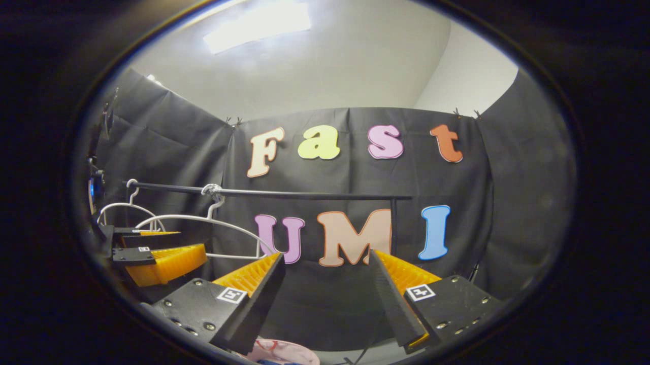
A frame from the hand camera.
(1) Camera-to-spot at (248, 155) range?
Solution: I'd estimate 97 cm.
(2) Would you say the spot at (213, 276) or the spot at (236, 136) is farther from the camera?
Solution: The spot at (236, 136), by depth.
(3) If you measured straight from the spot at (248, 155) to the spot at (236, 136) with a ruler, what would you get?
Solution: About 30 cm apart.
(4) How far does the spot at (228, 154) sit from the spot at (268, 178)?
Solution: Close to 48 cm.
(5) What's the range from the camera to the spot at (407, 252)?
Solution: Looks like 60 cm.
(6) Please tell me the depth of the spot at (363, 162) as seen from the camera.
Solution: Roughly 78 cm from the viewpoint.
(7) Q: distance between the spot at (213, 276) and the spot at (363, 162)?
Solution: Estimated: 123 cm.
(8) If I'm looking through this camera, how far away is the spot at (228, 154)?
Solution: Roughly 102 cm from the viewpoint.
